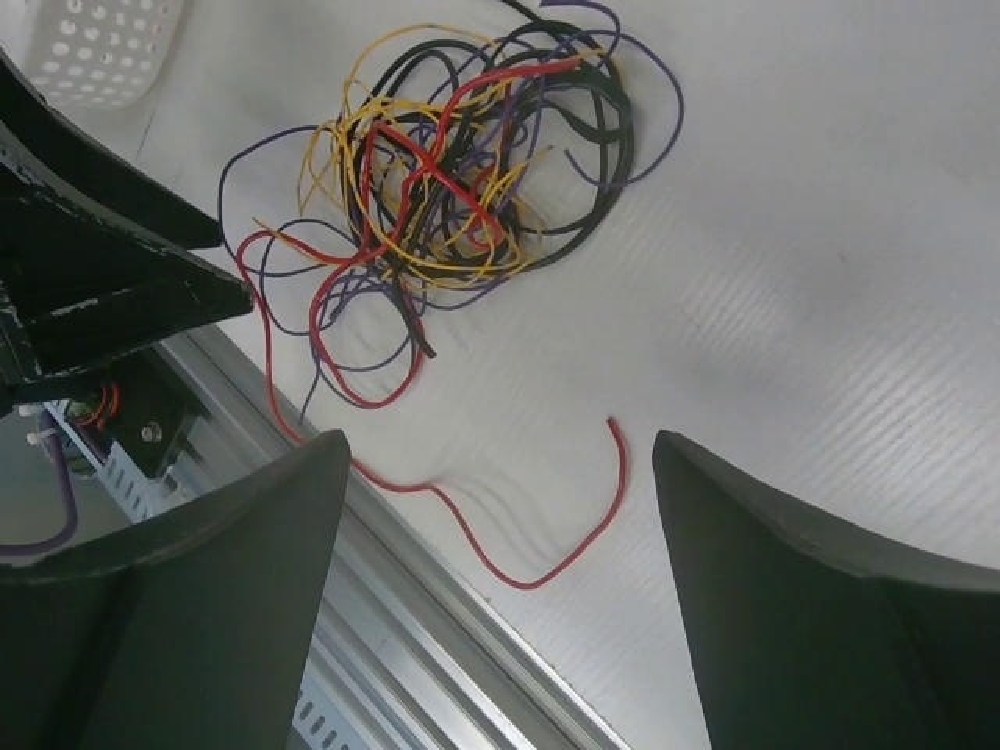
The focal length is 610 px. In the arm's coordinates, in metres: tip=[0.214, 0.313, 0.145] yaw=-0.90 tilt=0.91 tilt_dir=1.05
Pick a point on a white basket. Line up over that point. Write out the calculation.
White basket: pixel (88, 53)
Going straight down, the gripper lands at: (629, 408)
Gap right in the image ≈ -0.286 m
Gap up in the image ≈ 0.188 m
Image right, in the arm's axes = (cos(yaw), sin(yaw)) = (cos(-0.90), sin(-0.90)) = (0.622, -0.783)
Image up, in the arm's axes = (-sin(yaw), cos(yaw)) = (0.783, 0.622)
Move = gap right * image right + gap up * image up = -0.286 * (0.622, -0.783) + 0.188 * (0.783, 0.622) = (-0.031, 0.341) m
Target = tip + move = (0.214, 0.313) + (-0.031, 0.341) = (0.183, 0.654) m
Distance to move = sqrt((-0.031)^2 + 0.341^2) = 0.342 m
Lined up to begin with (within 0.02 m)? 0.342 >= 0.02, so no
